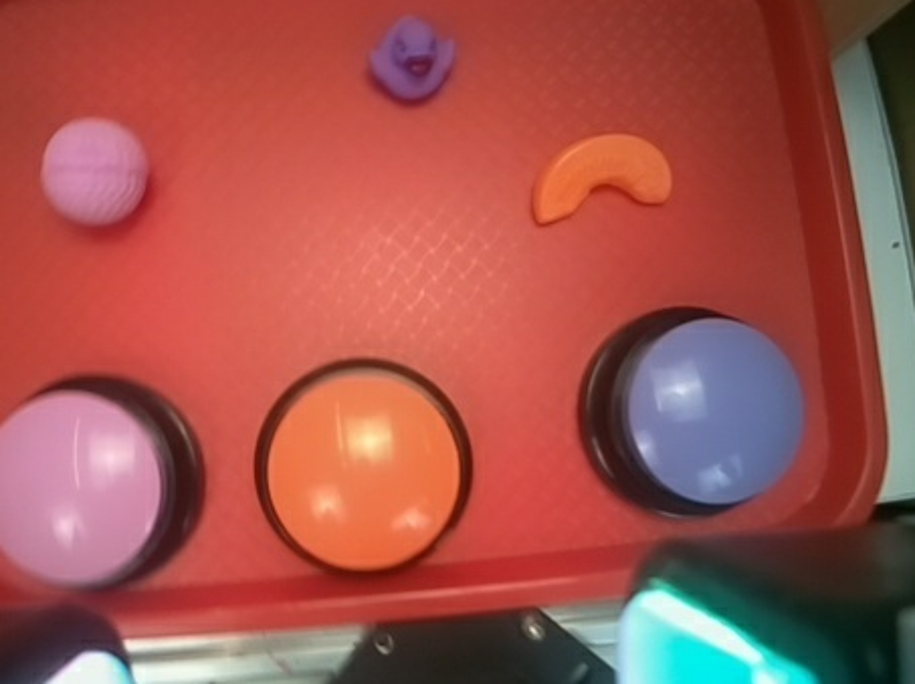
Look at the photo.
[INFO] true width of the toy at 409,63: 3.0 cm
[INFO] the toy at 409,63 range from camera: 27.7 cm
